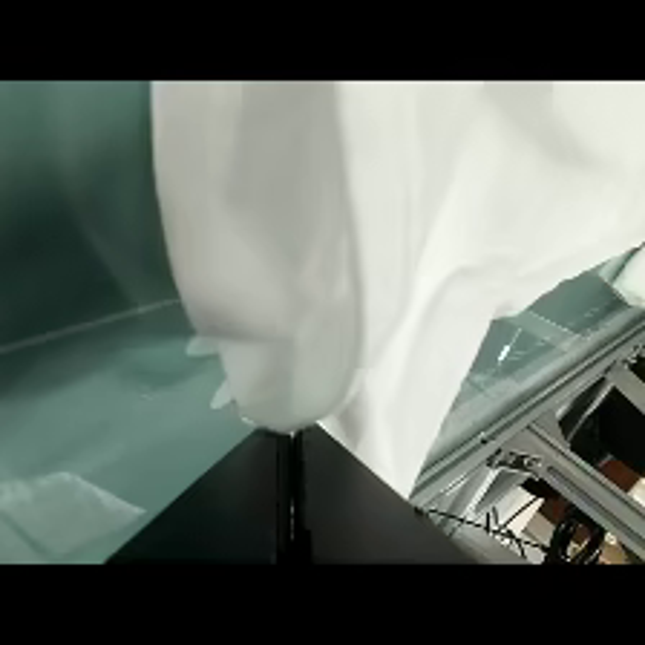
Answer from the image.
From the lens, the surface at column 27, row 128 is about 11 cm away.
